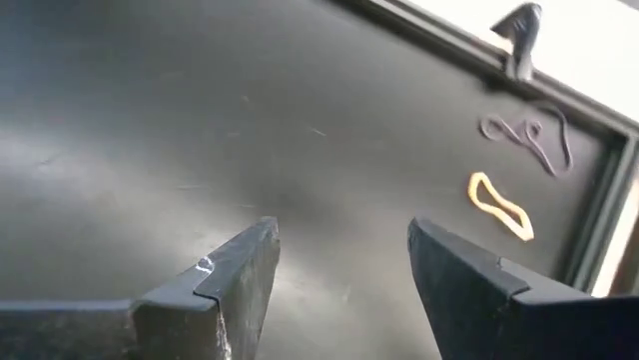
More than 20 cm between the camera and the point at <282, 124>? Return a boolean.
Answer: True
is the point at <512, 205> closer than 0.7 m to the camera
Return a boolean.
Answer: True
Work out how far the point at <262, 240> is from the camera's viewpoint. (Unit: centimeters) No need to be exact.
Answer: Approx. 8 cm
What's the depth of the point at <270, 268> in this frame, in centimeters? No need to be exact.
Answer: Approx. 10 cm
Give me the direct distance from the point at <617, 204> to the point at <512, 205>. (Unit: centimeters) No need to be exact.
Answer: Approx. 10 cm
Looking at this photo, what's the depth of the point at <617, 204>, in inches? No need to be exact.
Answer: Approx. 12 in
